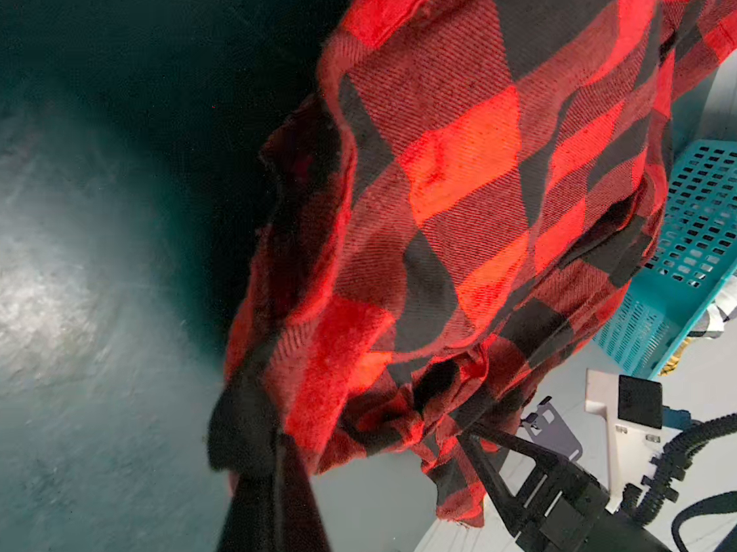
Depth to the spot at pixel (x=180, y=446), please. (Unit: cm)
18.2 cm
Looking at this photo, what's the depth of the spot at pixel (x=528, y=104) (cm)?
13.0 cm
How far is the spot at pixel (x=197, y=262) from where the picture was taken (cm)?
13.5 cm
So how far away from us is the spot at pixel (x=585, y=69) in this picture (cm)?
13.7 cm
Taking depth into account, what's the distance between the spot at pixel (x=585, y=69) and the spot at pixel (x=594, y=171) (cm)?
7.5 cm
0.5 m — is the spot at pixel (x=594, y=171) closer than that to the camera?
yep
